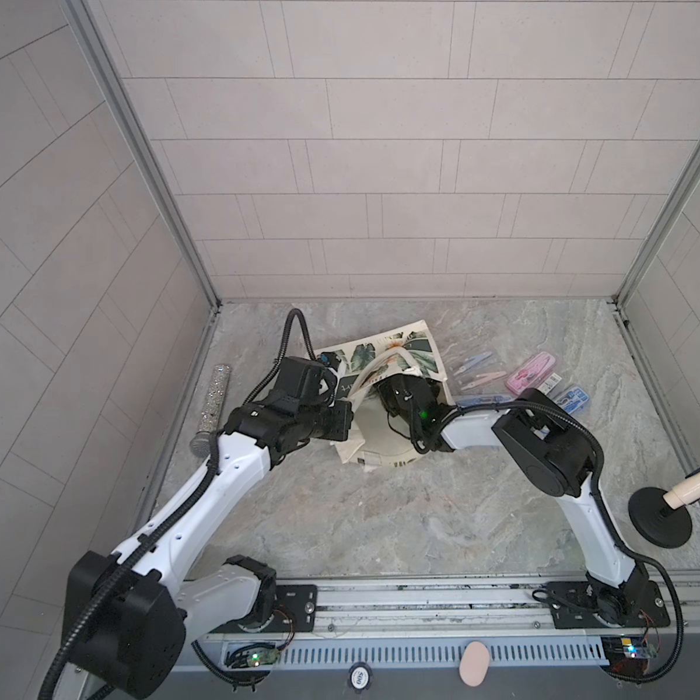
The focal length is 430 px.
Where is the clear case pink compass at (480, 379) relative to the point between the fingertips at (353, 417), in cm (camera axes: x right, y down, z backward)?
28.0, -4.8, -22.6
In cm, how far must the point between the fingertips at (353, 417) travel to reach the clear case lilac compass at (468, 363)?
37.2
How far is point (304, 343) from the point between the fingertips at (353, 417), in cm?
18.4
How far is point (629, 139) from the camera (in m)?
0.907
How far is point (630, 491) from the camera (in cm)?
86.7
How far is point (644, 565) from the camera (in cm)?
65.3
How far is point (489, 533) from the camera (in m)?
0.822
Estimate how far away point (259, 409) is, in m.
0.575
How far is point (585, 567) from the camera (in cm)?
65.9
